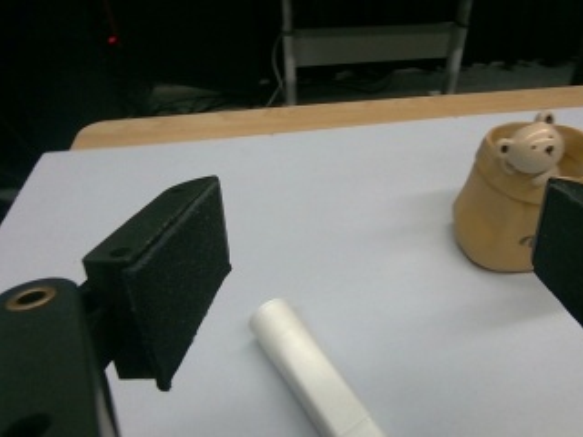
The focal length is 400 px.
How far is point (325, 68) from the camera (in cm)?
214.0
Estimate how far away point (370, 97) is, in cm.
201.7
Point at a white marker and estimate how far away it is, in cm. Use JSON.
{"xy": [308, 372], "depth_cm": 18.7}
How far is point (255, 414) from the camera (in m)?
0.187
